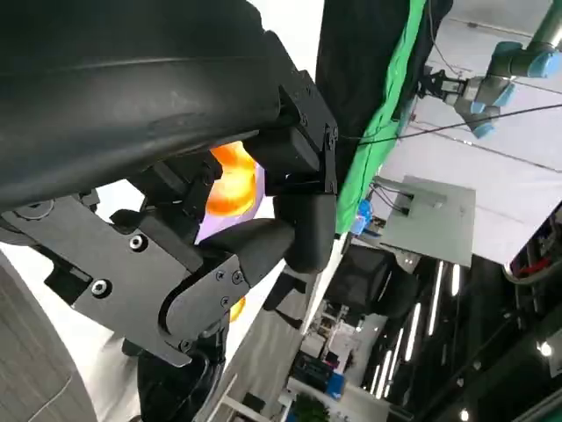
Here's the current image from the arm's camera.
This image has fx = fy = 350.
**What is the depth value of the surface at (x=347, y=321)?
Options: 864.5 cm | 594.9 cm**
594.9 cm

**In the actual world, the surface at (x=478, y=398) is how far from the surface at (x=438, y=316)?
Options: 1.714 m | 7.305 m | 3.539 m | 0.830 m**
1.714 m

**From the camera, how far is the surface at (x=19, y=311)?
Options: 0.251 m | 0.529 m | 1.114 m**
1.114 m

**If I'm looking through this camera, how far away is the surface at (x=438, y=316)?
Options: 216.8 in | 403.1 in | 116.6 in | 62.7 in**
216.8 in

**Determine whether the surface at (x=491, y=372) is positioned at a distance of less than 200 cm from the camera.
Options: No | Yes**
No

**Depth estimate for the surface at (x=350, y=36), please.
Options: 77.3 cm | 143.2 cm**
77.3 cm

